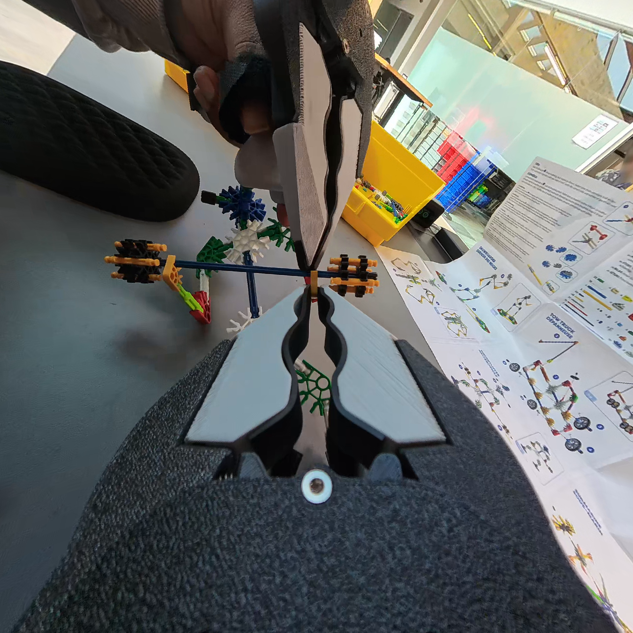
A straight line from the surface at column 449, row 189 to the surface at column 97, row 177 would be 17.9 feet long.
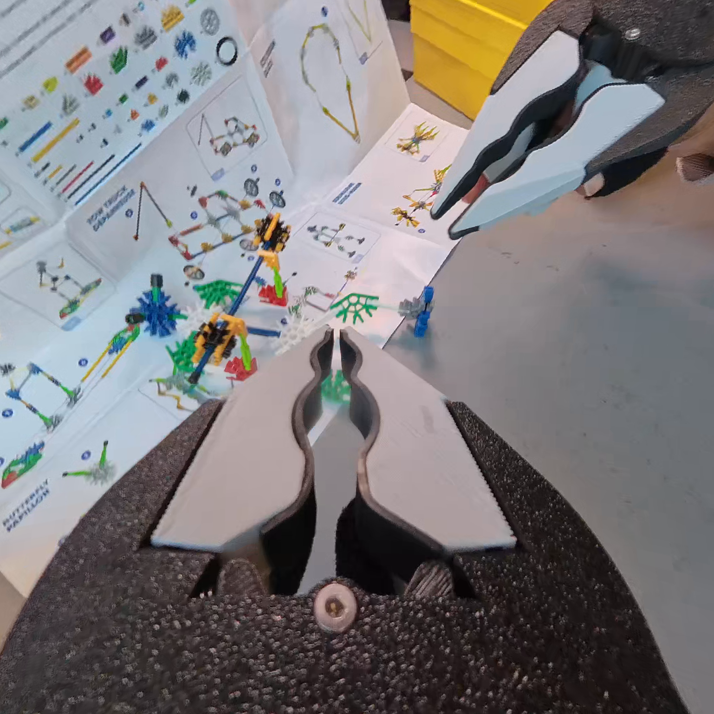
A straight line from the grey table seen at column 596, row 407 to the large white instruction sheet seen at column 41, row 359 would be 1.3 feet long.
